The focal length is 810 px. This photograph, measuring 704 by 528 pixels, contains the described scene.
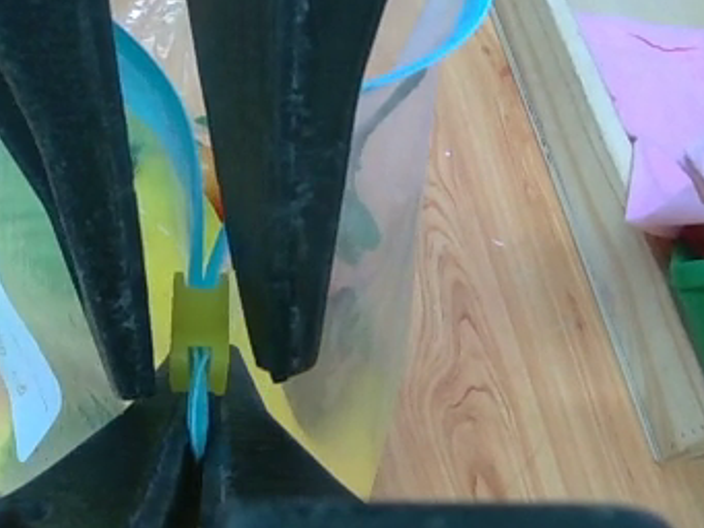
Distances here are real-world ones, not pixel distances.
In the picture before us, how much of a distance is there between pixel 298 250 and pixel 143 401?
3.3 cm

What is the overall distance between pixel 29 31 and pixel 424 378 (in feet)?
1.179

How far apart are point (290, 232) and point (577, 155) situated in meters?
0.423

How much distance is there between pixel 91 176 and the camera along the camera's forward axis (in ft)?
0.262

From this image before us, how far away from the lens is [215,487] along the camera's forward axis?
8.1 cm

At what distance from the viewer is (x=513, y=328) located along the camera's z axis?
44.7 cm

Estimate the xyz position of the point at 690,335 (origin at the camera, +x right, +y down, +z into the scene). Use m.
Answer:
(0.159, 0.034, 0.406)

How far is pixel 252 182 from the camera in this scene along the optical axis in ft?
0.319

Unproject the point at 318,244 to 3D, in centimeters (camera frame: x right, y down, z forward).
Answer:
(-0.4, -0.2, 9.6)

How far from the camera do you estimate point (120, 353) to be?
3.68 inches

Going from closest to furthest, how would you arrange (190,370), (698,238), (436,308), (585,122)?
(190,370) < (698,238) < (436,308) < (585,122)

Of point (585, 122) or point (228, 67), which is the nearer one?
point (228, 67)

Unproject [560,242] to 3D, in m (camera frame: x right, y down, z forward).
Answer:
(0.120, -0.013, 0.489)

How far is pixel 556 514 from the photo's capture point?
3.5cm

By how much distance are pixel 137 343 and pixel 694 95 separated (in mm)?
559

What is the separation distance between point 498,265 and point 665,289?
8.6 cm

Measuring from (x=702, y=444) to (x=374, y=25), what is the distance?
1.255 ft

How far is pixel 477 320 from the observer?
44.3cm

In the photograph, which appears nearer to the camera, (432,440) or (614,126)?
(432,440)

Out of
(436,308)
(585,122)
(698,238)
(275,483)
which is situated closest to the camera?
(275,483)

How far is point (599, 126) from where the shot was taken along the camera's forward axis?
47.1 cm

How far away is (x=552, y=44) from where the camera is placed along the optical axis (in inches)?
20.20
